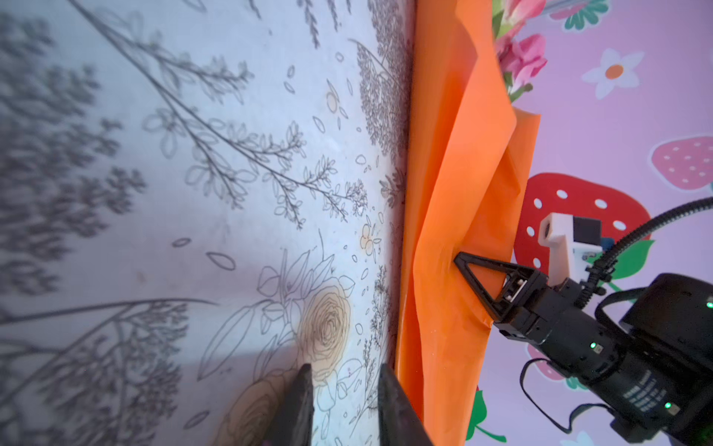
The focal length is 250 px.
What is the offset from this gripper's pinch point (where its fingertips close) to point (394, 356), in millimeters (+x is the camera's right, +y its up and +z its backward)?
(37, -35, -93)

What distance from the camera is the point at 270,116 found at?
80mm

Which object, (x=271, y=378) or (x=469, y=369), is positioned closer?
(x=271, y=378)

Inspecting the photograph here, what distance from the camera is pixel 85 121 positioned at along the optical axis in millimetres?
44

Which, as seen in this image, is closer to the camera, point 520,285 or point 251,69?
point 251,69

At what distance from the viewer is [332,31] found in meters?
0.106

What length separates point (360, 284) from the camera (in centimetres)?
13.5

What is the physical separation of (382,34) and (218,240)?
150mm

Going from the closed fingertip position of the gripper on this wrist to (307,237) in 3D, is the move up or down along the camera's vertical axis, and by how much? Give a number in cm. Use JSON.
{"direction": "up", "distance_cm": 5.0}

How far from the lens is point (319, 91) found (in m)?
0.100

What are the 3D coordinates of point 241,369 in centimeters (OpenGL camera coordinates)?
(-3.1, -3.7, -7.3)

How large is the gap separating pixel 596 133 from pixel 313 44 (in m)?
0.485

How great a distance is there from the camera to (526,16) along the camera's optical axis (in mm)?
267

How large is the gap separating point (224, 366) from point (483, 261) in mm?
293

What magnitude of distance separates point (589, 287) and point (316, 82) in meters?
0.303

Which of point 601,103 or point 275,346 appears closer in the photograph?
point 275,346

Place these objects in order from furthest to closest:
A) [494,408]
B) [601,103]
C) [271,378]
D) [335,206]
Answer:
[494,408]
[601,103]
[335,206]
[271,378]

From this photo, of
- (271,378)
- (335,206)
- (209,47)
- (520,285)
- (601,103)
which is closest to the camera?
(209,47)

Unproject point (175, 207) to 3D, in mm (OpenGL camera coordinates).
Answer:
(-39, 6, -57)

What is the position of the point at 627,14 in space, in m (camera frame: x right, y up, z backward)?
(0.397, 0.290, -0.354)

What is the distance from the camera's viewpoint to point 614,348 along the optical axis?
8.91 inches

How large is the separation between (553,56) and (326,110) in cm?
49.7

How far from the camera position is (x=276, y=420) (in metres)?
0.068

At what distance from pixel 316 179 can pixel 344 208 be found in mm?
23

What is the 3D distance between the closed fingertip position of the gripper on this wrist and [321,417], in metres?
0.029

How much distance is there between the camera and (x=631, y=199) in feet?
1.180

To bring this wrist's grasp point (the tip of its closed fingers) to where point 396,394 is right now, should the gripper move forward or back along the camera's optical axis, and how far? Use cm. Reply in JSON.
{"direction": "back", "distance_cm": 1.8}
